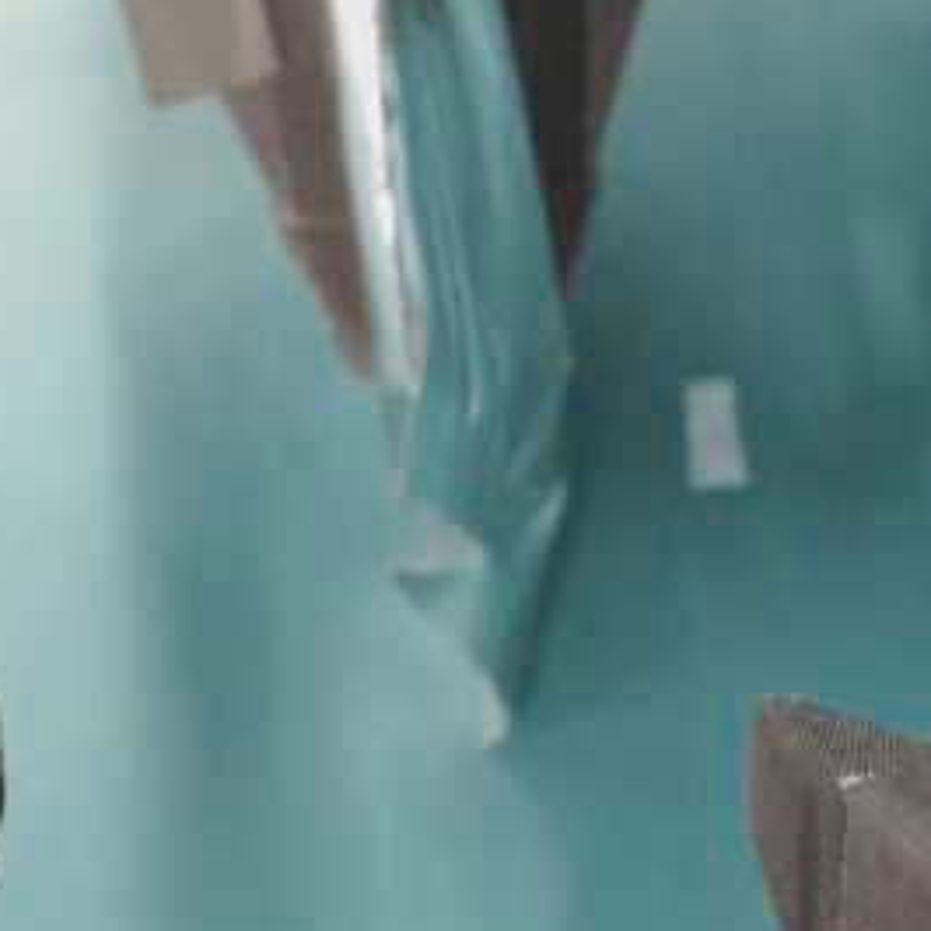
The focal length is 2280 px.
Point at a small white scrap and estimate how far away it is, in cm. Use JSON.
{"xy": [719, 435], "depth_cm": 38.2}
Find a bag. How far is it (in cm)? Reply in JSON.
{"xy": [467, 362], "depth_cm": 29.9}
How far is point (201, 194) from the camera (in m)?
0.391
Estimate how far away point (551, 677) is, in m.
0.374
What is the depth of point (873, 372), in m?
0.384
